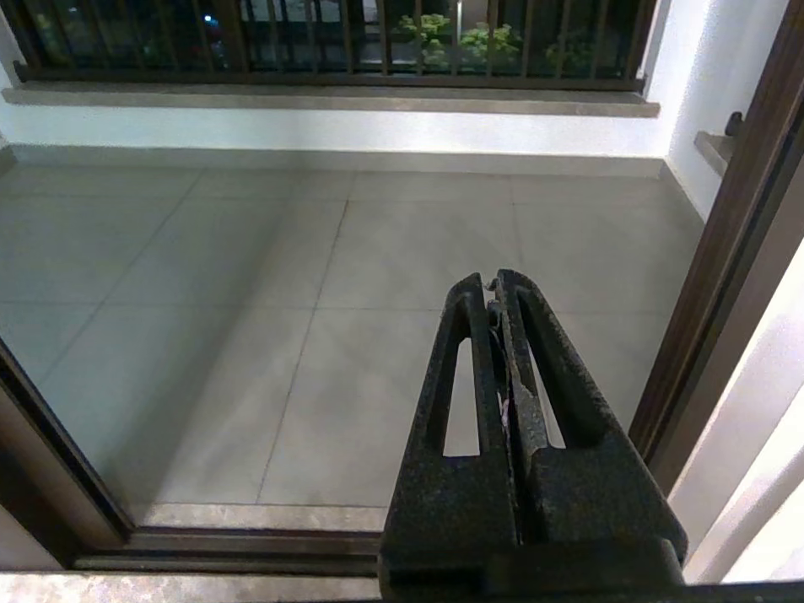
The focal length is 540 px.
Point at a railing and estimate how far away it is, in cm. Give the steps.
Position in the image: (391, 43)
Opposite edges: (19, 45), (643, 45)
Apparent size = 643 - 19 = 624 px
Real size ≈ 231.0 cm
Depth = focal length · real size / apparent size = 540 · 231.0 / 624 = 199.9 cm
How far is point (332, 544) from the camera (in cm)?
100.0
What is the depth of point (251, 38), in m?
2.008
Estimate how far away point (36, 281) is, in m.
1.500
